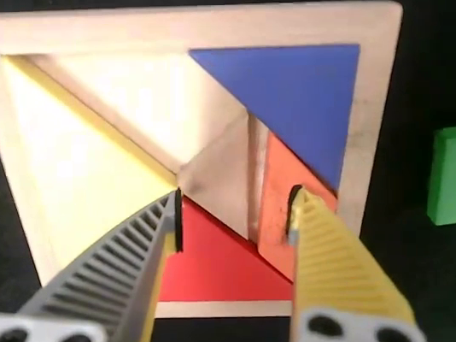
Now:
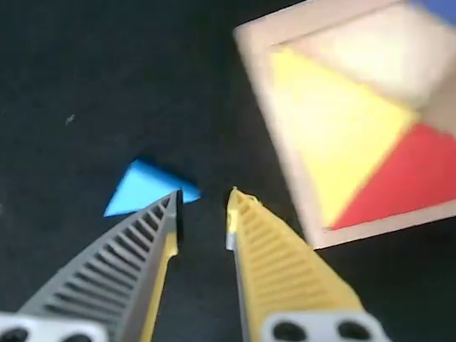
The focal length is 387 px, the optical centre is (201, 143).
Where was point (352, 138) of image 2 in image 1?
[105, 200]
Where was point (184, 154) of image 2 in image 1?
out of view
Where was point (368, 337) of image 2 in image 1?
on the gripper
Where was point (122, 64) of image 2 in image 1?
out of view
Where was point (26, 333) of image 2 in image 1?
on the gripper
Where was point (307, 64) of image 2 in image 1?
[57, 91]
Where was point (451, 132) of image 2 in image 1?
[226, 224]
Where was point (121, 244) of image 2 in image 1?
on the gripper
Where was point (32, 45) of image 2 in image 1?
out of view
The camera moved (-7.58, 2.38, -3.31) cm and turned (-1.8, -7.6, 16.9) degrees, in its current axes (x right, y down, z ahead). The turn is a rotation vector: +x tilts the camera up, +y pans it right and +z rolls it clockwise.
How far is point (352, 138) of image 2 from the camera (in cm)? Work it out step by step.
Same point in image 1: (105, 200)
Lens distortion: small
Corrected for the turn = (105, 200) rotated by (1.8, 7.6, -16.9) degrees = (176, 204)
Parallax in x = 176 - 352 = -176 px
Pixels from centre = 176 - 201 = -25 px
Depth = (focal length * move right - pixels from centre * move ahead) / parallax = (387 * (-7.58) - (-25) * (-3.31)) / (-176) = (-2933.46 - 82.75) / (-176) = -3016.21 / (-176) = 17.1 cm
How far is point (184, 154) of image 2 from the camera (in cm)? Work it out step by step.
Same point in image 1: out of view, so can't triangulate
Estimated depth: about 18.2 cm
